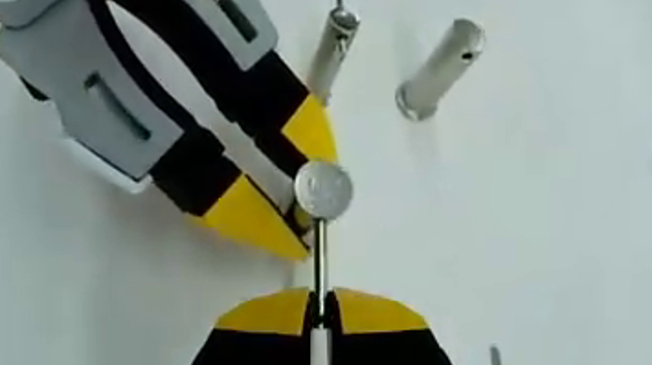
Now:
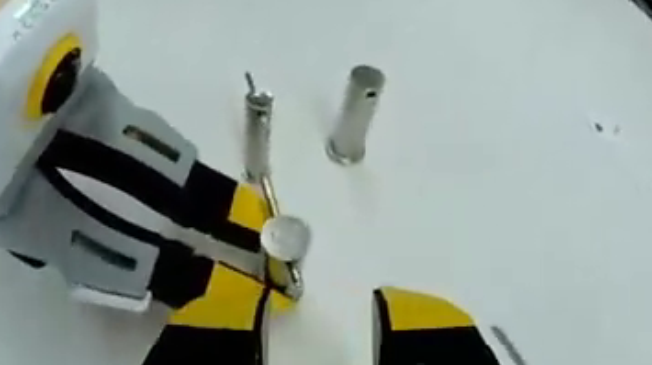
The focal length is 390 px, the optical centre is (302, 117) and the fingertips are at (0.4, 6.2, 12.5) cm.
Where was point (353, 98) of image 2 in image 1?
[446, 53]
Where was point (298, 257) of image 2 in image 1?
[329, 216]
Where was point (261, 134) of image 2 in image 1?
[334, 59]
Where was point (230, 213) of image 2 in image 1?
[286, 125]
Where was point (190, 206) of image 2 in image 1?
[243, 98]
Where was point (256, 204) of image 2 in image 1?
[319, 126]
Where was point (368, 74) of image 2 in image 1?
[468, 31]
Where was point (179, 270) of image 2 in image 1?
[195, 164]
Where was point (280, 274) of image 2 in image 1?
[305, 219]
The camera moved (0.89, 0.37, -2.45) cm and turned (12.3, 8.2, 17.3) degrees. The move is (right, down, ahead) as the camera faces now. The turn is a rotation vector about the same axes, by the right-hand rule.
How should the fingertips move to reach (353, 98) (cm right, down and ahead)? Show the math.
Same point in image 1: (446, 53)
Lens distortion: too large to triangulate
Depth by eye ≈ 21.1 cm
Right of the camera = (x - centre x) * depth / focal length = (353 - 302) * 21.1 / 390 = 2.8 cm
Down from the camera = (y - centre y) * depth / focal length = (98 - 117) * 21.1 / 390 = -1.0 cm
Offset = (right, down, depth) - fingertips = (2.8, -1.0, 21.1) - (0.4, 6.2, 12.5) = (2.4, -7.2, 8.6) cm
Is that point where the fingertips would close? no
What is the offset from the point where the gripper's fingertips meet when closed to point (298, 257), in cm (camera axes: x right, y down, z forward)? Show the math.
Same point in image 1: (329, 216)
Lens distortion: too large to triangulate
Depth by eye ≈ 13.5 cm
Right of the camera ≈ -0.1 cm
Down from the camera ≈ 5.1 cm
Offset = (right, down, depth) - fingertips = (-0.1, 5.1, 13.5) - (0.4, 6.2, 12.5) = (-0.5, -1.1, 1.0) cm
Is that point where the fingertips would close? maybe
